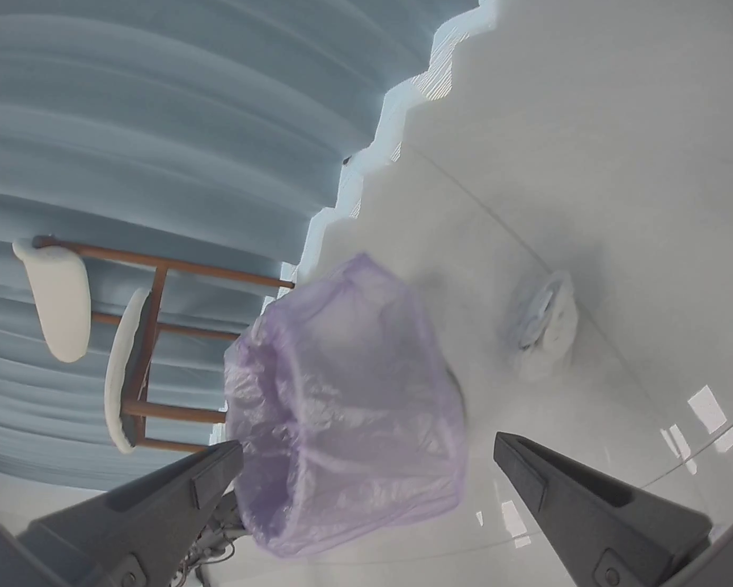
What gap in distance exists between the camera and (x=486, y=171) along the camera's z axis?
0.36m

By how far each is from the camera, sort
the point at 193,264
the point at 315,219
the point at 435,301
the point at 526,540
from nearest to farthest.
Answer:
the point at 526,540 → the point at 435,301 → the point at 193,264 → the point at 315,219

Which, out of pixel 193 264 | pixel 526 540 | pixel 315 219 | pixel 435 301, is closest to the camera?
pixel 526 540

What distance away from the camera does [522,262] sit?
0.30 metres

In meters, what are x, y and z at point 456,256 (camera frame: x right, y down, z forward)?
(0.128, -0.054, 0.380)

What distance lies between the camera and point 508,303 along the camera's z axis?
30.4 centimetres

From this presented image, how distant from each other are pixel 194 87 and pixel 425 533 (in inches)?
34.79

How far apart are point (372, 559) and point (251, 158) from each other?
82.0 cm

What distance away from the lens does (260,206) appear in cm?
68.1

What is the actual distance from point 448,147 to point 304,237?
47.7 cm

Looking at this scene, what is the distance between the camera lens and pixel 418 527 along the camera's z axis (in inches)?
12.65

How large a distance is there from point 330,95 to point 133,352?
652 millimetres

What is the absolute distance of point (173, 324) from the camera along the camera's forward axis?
32.27 inches

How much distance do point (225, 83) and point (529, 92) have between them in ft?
1.73

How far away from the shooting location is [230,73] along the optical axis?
1.291ft

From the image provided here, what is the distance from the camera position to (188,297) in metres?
0.79

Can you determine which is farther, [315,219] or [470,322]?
[315,219]

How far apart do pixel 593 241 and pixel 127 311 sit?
2.602ft

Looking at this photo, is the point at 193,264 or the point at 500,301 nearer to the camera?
the point at 500,301

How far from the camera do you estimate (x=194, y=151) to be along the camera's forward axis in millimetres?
461

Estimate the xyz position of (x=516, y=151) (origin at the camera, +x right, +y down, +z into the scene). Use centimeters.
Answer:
(20.3, -19.7, 32.3)

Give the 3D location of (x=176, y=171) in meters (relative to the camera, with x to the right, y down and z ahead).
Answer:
(-0.441, -0.288, 0.535)

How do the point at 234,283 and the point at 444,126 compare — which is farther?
the point at 234,283
